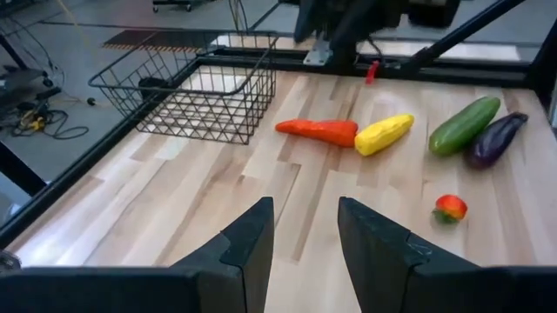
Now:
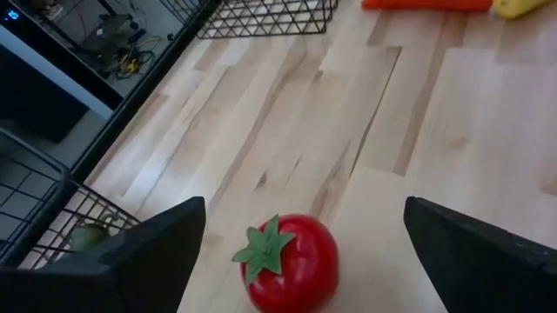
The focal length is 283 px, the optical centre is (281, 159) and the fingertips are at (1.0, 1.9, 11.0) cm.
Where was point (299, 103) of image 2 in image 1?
[225, 200]
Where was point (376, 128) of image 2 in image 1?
[281, 225]
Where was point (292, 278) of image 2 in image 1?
out of view
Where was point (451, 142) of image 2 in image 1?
[328, 238]
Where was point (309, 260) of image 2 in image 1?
out of view
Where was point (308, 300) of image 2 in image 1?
out of view
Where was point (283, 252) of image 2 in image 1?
out of view
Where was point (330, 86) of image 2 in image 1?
[250, 188]
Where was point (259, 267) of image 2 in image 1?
out of view
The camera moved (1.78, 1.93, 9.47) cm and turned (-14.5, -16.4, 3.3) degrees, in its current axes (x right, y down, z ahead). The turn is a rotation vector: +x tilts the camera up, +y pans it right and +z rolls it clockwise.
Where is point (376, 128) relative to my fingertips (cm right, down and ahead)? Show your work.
Match in image 1: (281, 225)
Lens distortion: small
With the camera's turn undone = (281, 225) rotated by (14.5, 16.4, -3.3) degrees = (365, 151)
Parallax in y = 151 - 128 = 23 px
Pixels from centre = 151 - 159 = -8 px
Depth = (focal length × move down - pixels from centre × move ahead) / parallax = (283 × 1.93 - (-8) × 9.47) / 23 = (546.19 - (-75.76)) / 23 = 621.95 / 23 = 27.0 cm
Right of the camera = (x - centre x) × depth / focal length = (376 - 281) × 27.0 / 283 = 9.1 cm
Down from the camera = (y - centre y) × depth / focal length = (128 - 159) × 27.0 / 283 = -3.0 cm
Offset = (right, down, depth) - fingertips = (9.1, -3.0, 27.0) - (1.0, 1.9, 11.0) = (8.1, -4.9, 16.0) cm
Between the fingers? no
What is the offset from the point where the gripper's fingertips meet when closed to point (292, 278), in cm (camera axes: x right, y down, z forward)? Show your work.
Match in image 1: out of view, so can't triangulate
Depth by eye ≈ 16.9 cm
Right of the camera = (x - centre x) × depth / focal length = (292 - 281) × 16.9 / 283 = 0.7 cm
Down from the camera = (y - centre y) × depth / focal length = (278 - 159) × 16.9 / 283 = 7.1 cm
Offset = (right, down, depth) - fingertips = (0.7, 7.1, 16.9) - (1.0, 1.9, 11.0) = (-0.3, 5.2, 5.9) cm
Between the fingers? no
